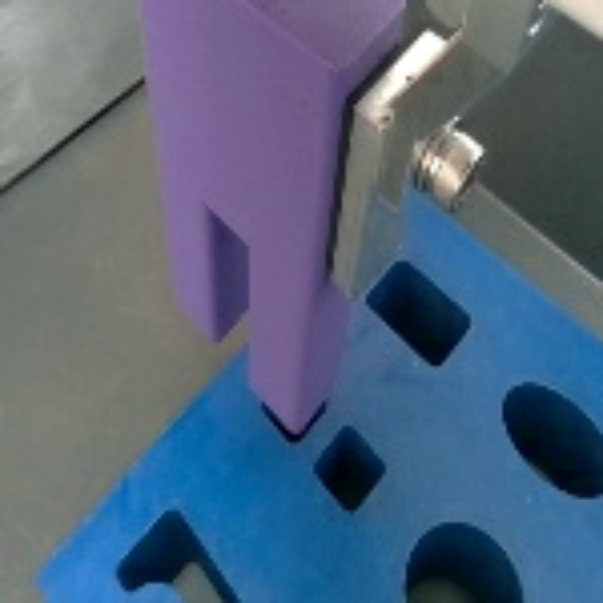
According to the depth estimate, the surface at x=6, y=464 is 32.5 centimetres from the camera.
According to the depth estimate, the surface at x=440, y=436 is 27.2 centimetres from the camera.
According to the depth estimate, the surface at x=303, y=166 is 11.9 centimetres from the camera.
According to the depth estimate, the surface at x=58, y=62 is 43.0 centimetres from the camera.
